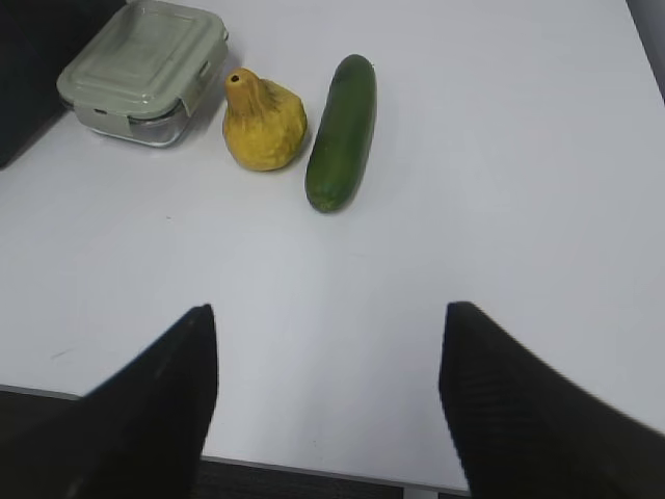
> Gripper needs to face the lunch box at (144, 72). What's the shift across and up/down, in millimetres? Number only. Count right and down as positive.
-140, -19
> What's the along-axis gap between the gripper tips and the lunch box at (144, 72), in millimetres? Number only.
325
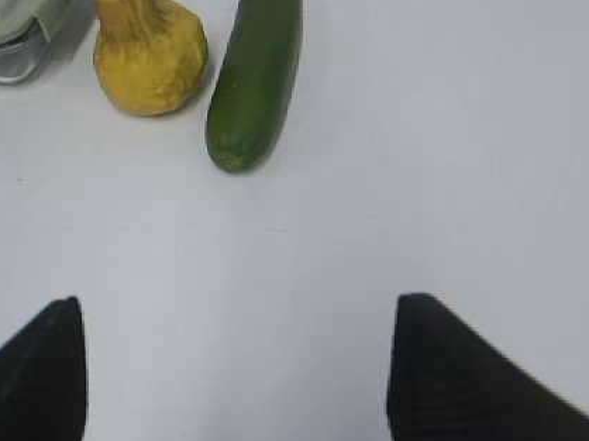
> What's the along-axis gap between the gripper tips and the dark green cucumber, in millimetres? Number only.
299
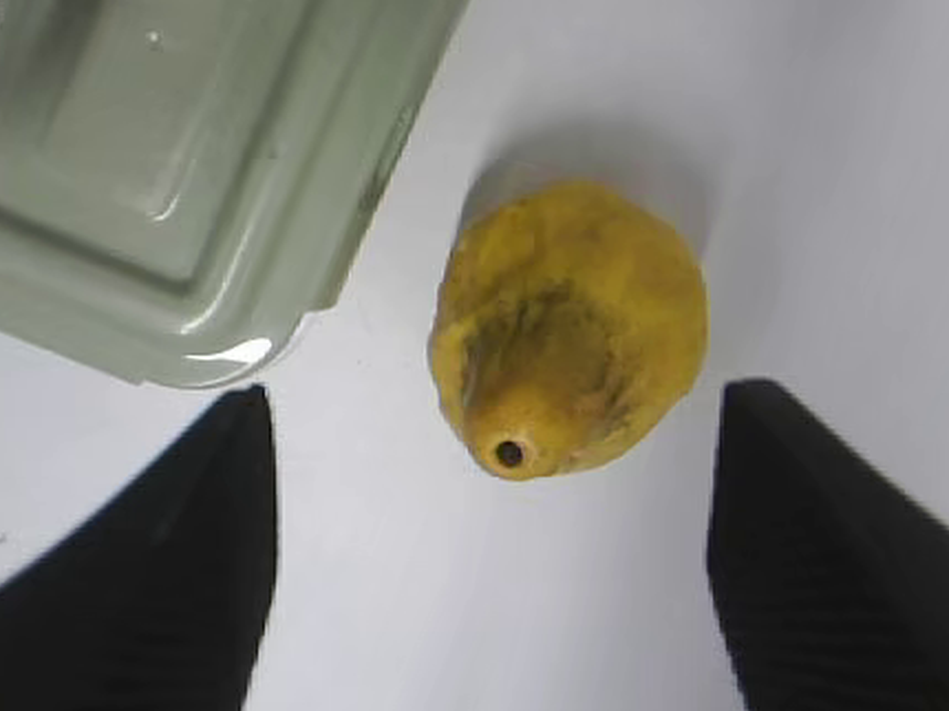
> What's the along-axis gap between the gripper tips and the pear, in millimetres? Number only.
102
